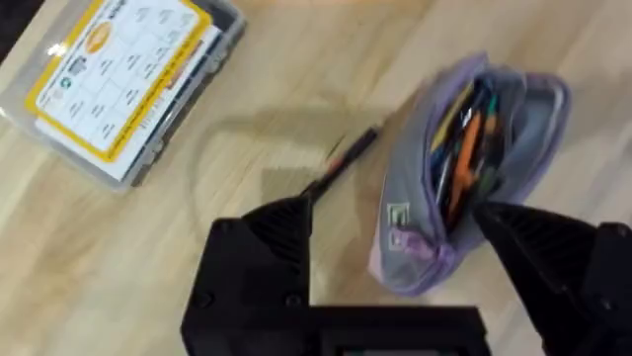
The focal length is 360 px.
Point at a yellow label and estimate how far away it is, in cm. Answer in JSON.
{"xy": [128, 45], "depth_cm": 31.5}
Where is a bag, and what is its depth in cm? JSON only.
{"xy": [418, 252], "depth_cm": 27.3}
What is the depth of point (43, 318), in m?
0.353
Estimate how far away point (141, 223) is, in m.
0.353
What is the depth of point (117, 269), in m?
0.353
